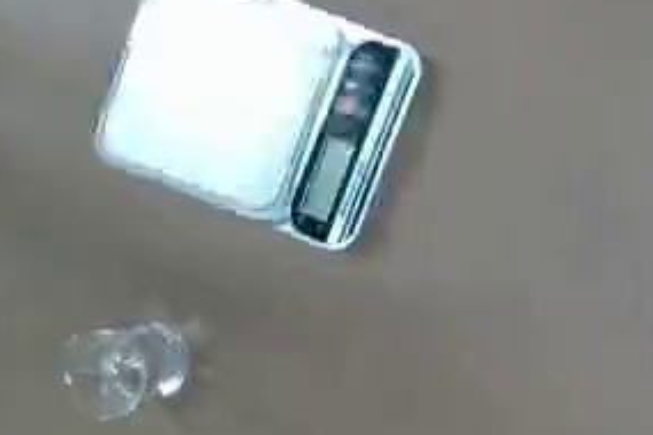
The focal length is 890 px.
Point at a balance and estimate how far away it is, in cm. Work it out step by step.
Location: (260, 104)
Edge pixels: (124, 51), (388, 155)
Size in the image = sqrt((388 - 124)^2 + (155 - 51)^2) = 284 px
Real size: about 19.9 cm
Depth = focal length * real size / size in the image = 890 * 19.9 / 284 = 62.4 cm
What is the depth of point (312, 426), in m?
0.624
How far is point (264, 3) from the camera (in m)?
0.597
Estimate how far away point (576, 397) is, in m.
0.588
